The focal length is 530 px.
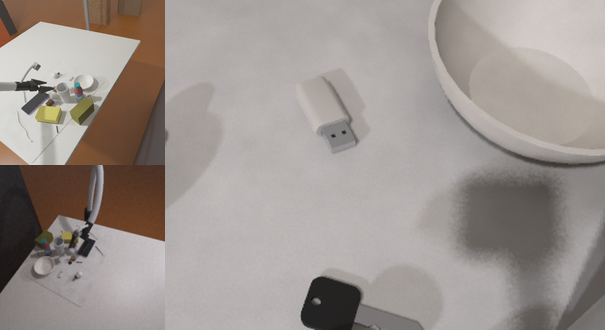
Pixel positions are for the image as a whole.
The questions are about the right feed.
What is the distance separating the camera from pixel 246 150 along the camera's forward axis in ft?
0.783

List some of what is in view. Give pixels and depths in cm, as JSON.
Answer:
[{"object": "plug", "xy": [324, 112], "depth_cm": 24.5}, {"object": "key", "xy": [348, 311], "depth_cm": 20.1}, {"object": "bowl", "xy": [560, 60], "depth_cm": 29.1}]

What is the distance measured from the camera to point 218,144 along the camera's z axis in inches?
9.39

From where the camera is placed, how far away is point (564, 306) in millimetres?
219

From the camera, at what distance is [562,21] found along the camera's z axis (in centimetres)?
29.1

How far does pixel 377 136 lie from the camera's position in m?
0.253
